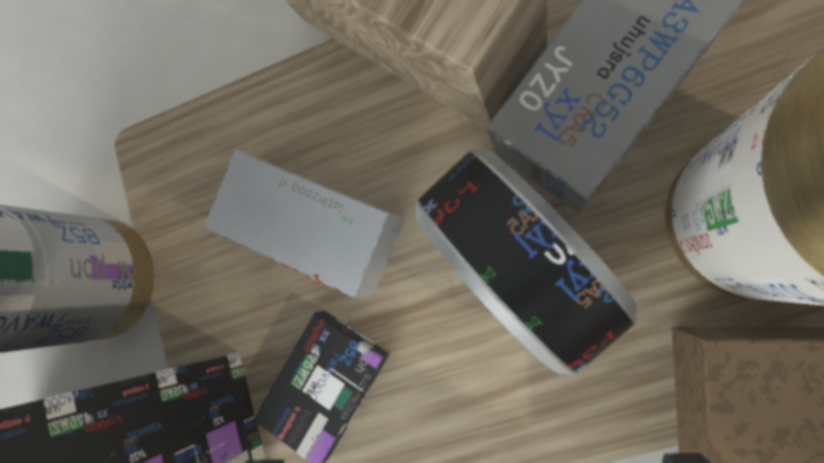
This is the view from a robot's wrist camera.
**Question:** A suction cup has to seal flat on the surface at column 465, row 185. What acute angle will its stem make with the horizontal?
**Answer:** 48 degrees

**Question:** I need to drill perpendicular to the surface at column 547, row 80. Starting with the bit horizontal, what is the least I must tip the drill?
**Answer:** 90 degrees

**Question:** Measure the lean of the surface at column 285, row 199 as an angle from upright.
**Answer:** 90 degrees

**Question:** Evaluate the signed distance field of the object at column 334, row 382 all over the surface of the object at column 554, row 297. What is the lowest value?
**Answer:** 56 millimeters

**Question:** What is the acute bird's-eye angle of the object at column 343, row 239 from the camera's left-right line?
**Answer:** 23 degrees

